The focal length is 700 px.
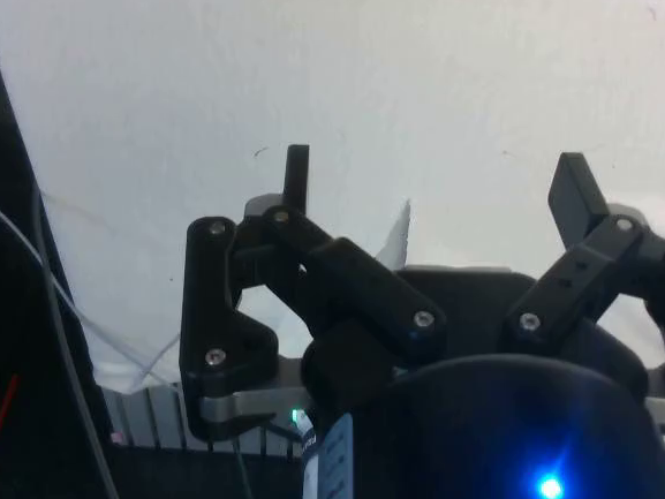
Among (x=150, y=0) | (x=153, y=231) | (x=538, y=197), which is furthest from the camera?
(x=153, y=231)

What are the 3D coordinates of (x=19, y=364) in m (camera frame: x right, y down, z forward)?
(-0.567, 0.209, 1.271)

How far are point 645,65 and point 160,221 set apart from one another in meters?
0.47

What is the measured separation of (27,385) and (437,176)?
38.27 inches

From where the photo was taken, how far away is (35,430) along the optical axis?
4.288 ft

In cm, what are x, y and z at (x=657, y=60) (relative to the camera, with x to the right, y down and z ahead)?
(26.2, -15.3, 57.7)

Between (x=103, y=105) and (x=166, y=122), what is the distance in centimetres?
5.7

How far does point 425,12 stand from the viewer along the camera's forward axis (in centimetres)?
55.8

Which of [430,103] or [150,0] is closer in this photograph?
[150,0]

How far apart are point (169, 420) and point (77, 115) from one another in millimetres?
498

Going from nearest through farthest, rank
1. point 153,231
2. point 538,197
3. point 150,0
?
point 150,0, point 538,197, point 153,231

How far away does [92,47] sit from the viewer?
59.4 centimetres

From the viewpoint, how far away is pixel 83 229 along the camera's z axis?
2.422 ft

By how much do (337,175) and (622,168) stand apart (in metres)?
0.26

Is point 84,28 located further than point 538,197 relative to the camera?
No

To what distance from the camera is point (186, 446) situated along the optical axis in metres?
1.03

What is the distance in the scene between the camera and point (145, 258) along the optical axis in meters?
0.76

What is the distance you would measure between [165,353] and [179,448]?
226mm

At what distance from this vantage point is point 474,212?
0.69 meters

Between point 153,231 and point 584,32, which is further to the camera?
point 153,231

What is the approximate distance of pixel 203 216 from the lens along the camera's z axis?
71.9 cm

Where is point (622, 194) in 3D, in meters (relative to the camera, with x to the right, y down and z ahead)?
(0.274, -0.052, 0.669)

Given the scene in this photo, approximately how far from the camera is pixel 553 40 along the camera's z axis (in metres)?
0.57
